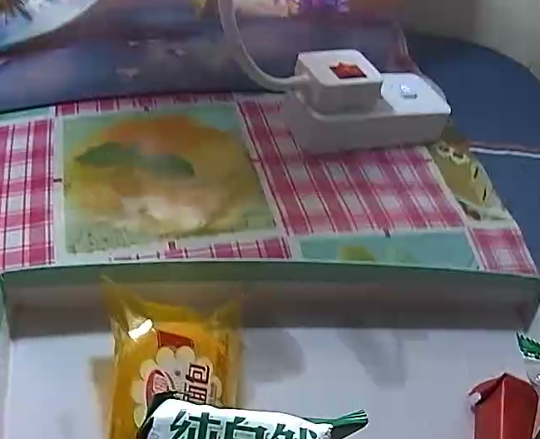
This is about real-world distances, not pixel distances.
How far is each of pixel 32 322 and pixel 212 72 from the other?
8.23 inches

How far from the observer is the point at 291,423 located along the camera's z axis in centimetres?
10.3

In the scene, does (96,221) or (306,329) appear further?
(96,221)

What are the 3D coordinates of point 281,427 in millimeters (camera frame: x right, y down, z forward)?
(3, 44, 102)

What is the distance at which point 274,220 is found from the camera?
286 millimetres

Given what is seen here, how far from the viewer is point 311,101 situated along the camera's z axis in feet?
1.020

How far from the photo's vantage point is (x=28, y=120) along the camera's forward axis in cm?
31.2

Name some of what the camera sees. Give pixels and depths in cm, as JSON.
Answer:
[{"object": "yellow bread packet", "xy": [172, 377], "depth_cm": 17.1}, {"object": "white power strip", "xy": [363, 110], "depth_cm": 32.4}]

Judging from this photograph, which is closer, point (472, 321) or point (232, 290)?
point (232, 290)

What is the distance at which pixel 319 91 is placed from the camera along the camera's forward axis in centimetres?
30.1

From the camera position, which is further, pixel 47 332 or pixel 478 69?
pixel 478 69

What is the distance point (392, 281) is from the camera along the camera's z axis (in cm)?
25.0

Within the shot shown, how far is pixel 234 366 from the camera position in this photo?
207 millimetres

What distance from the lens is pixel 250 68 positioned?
28.4 centimetres

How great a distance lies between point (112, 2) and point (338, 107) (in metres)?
0.155

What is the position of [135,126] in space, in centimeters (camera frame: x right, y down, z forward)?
(-8.4, -6.3, 32.0)

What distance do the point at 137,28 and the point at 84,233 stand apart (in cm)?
14.5

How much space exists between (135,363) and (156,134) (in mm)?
184
